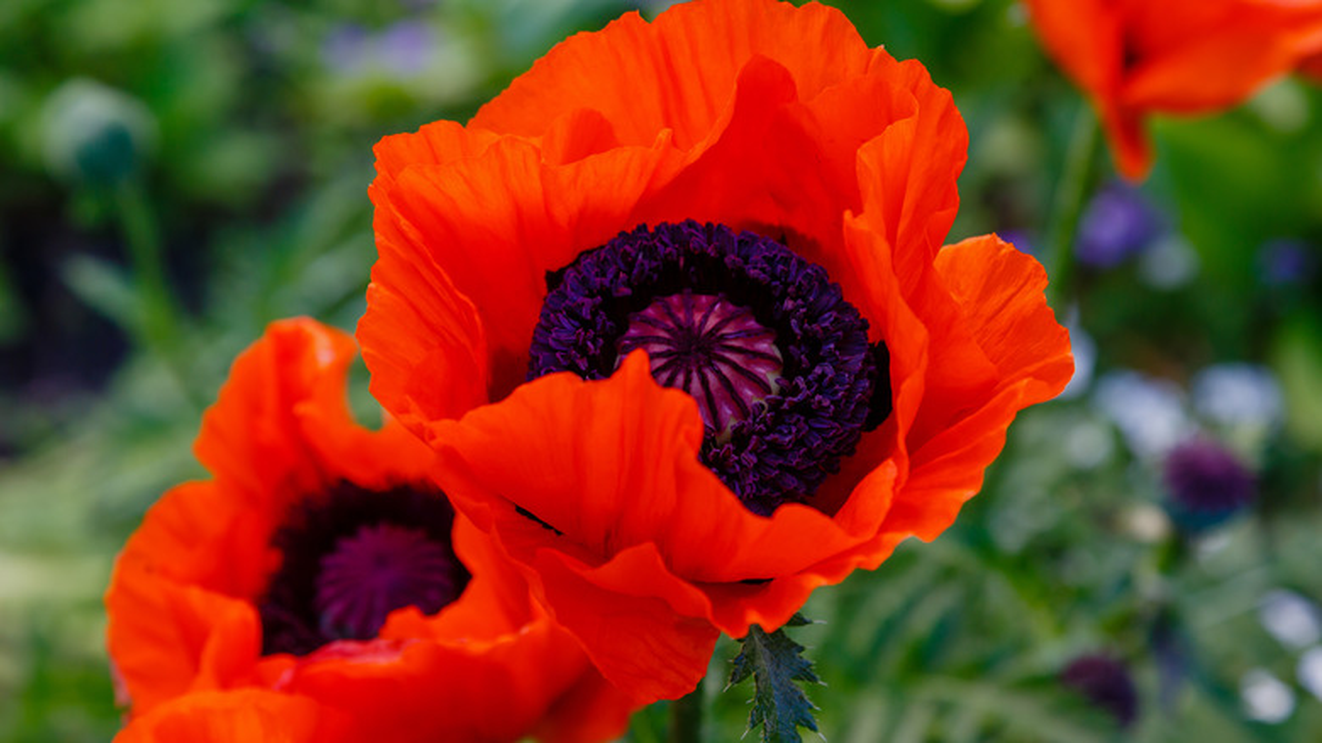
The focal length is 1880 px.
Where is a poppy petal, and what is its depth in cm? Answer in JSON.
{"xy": [485, 256], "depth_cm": 26.2}
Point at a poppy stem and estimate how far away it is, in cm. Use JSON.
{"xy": [1070, 206], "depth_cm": 37.9}
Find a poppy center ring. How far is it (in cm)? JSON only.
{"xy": [724, 346], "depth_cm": 26.7}
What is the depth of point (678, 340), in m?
0.268
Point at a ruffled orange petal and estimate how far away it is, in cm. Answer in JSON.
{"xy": [641, 516], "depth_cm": 24.1}
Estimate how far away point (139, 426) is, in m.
0.525
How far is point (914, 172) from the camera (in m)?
0.245
